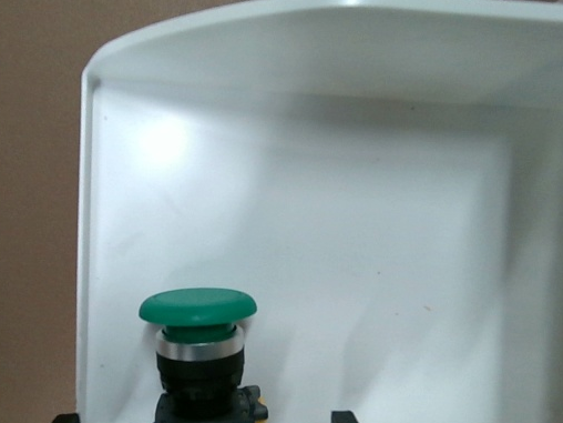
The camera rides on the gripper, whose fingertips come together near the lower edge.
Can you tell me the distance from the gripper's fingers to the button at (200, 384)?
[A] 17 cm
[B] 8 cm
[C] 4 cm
C
